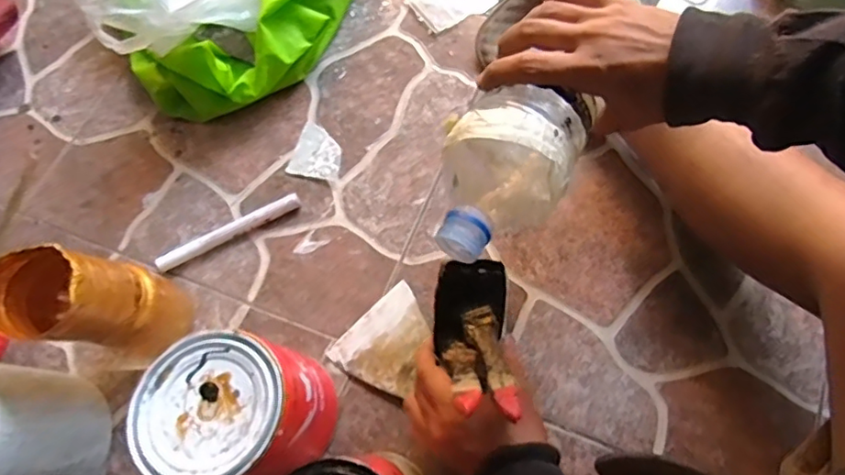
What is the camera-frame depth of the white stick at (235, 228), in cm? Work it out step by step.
Edges: (154, 268), (298, 198)
Actual span across the view ≈ 15.8 cm
Apparent span = sqrt((298 - 154)^2 + (268 - 198)^2) = 160 px
Focal length ≈ 560 px
Distance = focal length * actual span / apparent span = 560 * 15.8 / 160 = 55.3 cm
